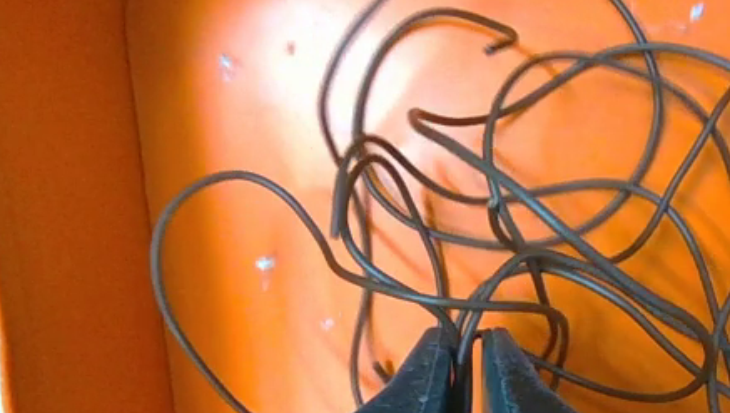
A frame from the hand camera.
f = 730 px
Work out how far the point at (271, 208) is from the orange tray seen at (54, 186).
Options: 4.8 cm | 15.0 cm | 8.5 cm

4.8 cm

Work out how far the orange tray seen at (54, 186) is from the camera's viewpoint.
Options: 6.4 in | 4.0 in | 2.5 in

6.4 in

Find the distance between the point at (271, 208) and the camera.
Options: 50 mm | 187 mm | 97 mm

187 mm

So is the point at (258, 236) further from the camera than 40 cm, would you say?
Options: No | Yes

No

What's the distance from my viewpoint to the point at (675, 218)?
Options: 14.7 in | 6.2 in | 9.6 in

6.2 in

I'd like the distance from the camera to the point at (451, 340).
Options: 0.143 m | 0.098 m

0.143 m

